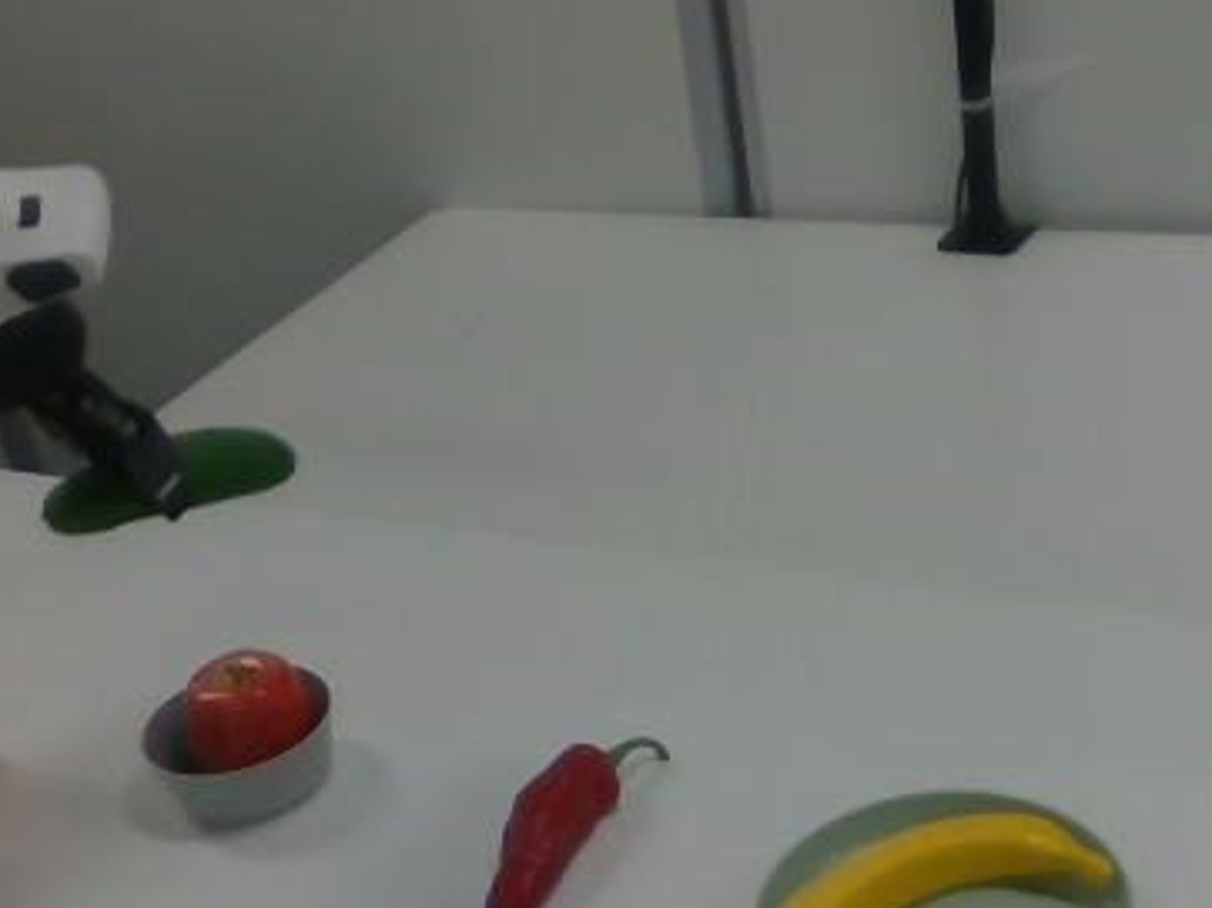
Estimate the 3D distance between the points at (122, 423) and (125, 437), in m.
0.008
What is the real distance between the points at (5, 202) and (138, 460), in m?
0.152
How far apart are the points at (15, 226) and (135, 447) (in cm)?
13.5
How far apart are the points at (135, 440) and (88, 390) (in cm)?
3.7
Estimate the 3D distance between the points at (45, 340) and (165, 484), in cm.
12.7
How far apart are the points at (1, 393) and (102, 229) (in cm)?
10.9
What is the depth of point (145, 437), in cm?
108.2
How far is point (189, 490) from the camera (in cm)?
115.9
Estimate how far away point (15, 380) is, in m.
1.044
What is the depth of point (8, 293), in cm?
99.6
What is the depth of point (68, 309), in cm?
106.1
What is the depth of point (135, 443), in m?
1.077
